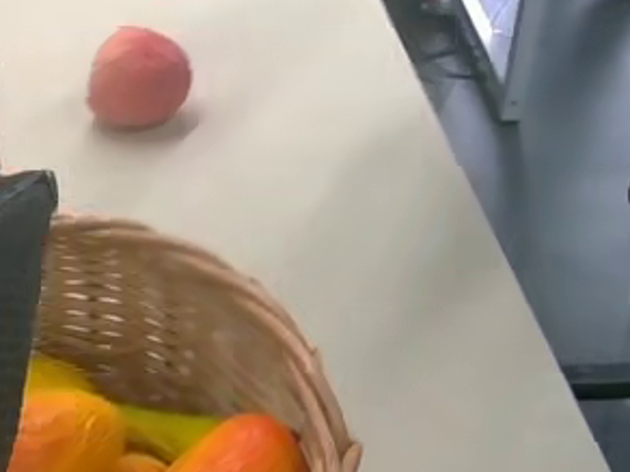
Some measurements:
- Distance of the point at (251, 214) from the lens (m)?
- It's 0.459 m away.
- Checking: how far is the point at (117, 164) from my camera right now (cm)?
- 49.0 cm.
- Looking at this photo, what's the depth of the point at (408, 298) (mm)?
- Roughly 417 mm.
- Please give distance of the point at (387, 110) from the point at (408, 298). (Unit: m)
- ~0.162 m
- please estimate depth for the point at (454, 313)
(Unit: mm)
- The depth is 411 mm.
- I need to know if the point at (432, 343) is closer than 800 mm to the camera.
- Yes.
